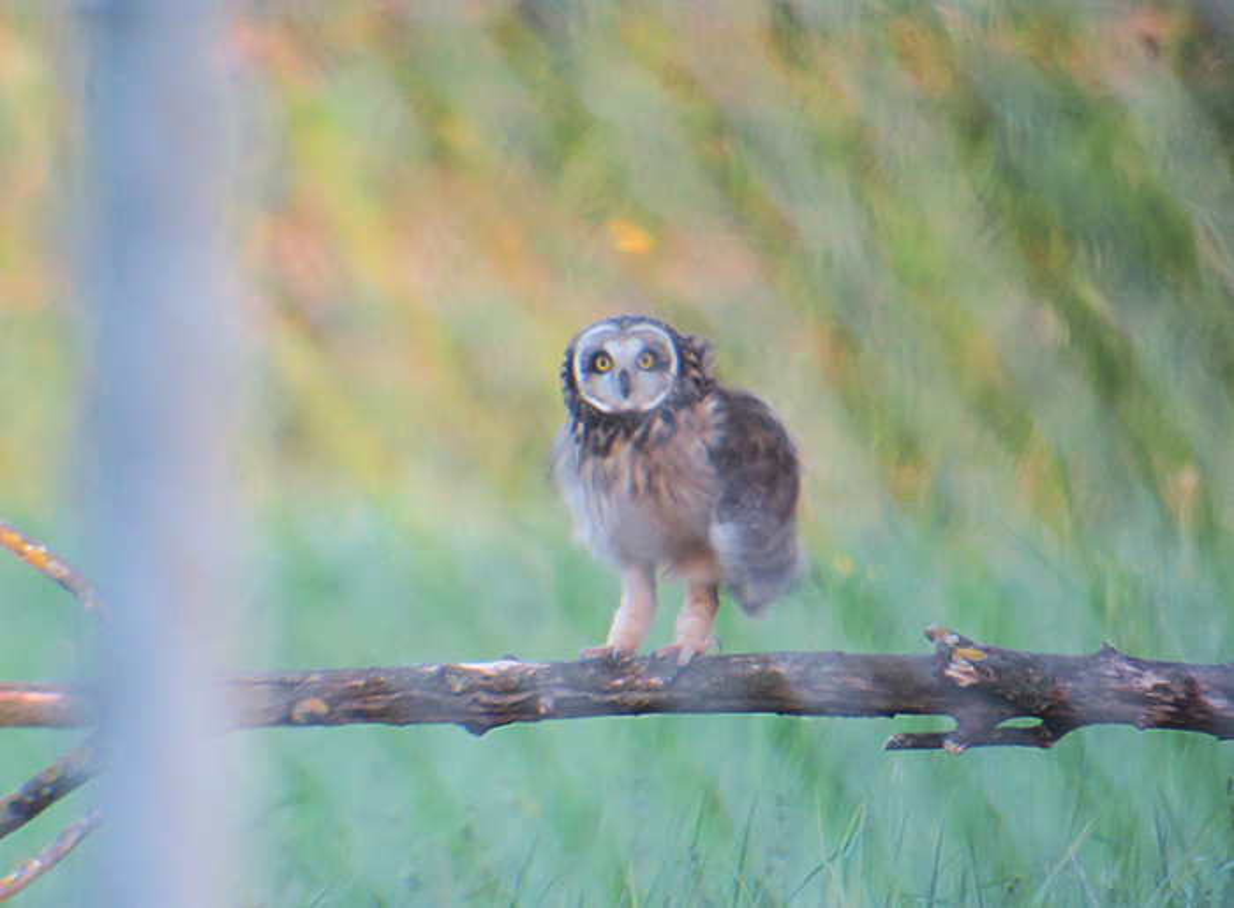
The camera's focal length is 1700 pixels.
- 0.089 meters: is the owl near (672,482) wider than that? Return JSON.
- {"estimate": true}
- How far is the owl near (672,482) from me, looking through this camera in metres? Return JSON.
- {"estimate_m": 1.60}
